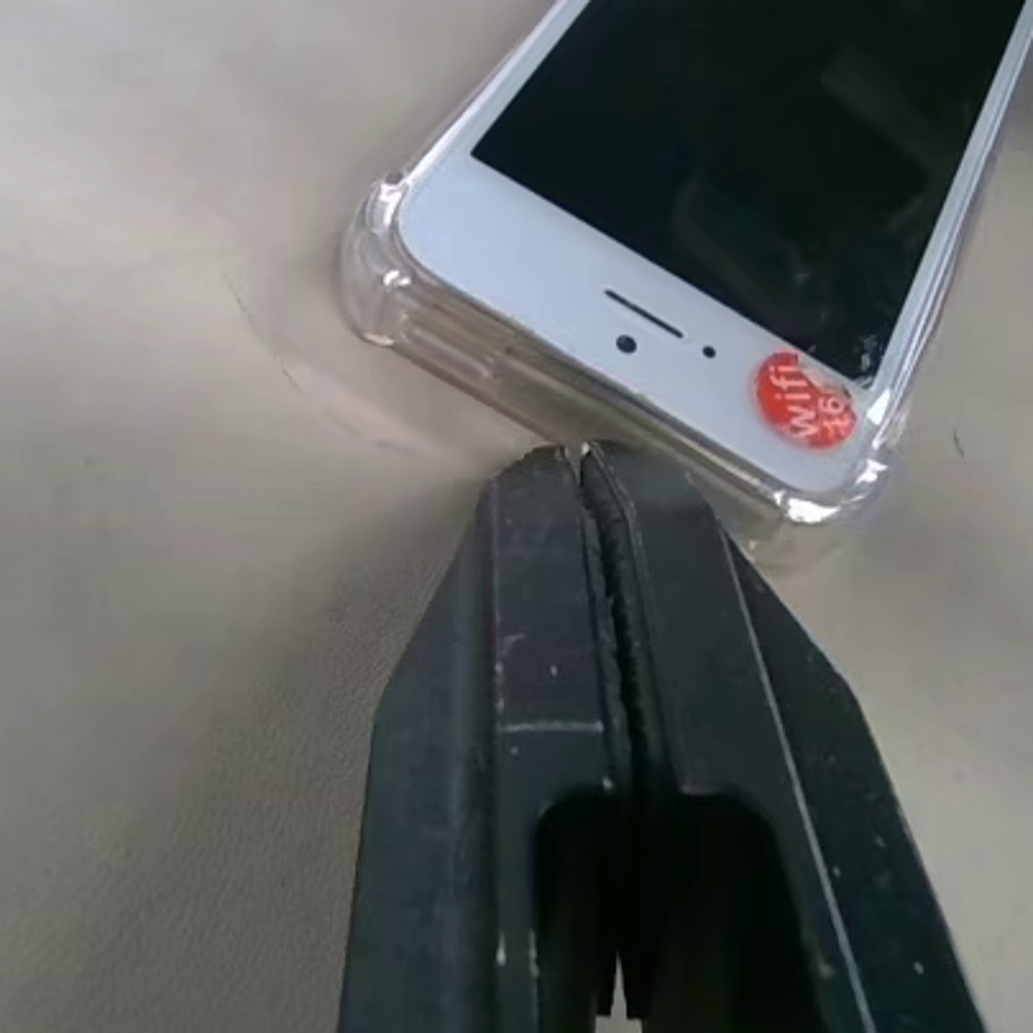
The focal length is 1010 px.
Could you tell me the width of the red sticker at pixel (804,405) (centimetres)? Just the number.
1.1
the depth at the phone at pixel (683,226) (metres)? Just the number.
0.111
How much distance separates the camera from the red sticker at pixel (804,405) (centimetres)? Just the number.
10.3
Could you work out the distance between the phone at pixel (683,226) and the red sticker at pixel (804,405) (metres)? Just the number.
0.024
